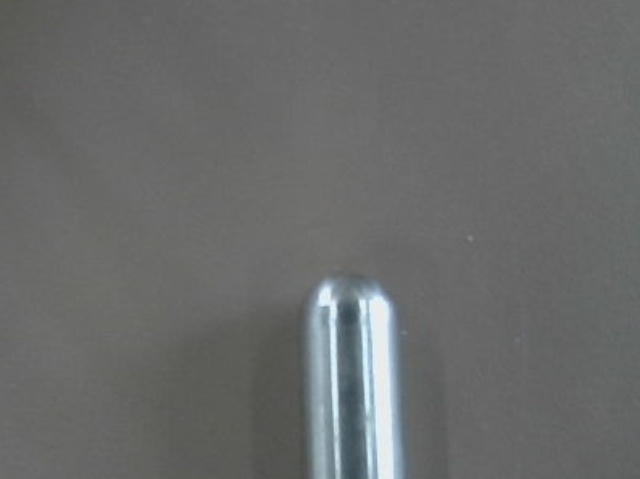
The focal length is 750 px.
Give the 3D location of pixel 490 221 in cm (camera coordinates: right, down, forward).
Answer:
(4.3, -0.4, 19.2)

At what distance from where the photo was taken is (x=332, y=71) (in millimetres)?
199

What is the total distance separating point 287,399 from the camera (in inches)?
7.40

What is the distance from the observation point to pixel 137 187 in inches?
7.77

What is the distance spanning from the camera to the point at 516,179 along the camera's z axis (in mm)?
193

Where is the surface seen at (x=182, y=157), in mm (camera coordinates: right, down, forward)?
(-36, -22, 198)

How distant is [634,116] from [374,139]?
6.4 cm

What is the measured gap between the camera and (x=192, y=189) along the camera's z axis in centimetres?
19.7

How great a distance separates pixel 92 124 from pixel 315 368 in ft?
0.288

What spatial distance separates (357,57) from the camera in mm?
199

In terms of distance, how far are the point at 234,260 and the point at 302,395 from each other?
0.039m

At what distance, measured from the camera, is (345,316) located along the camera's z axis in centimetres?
19.0

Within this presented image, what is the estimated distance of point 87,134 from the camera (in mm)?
200

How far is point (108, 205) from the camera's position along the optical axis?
0.197 metres

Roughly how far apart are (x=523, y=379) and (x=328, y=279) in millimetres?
54

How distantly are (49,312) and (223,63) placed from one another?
80 mm

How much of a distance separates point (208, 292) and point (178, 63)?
0.062m

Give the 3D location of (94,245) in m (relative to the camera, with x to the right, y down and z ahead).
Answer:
(-0.060, 0.002, 0.196)
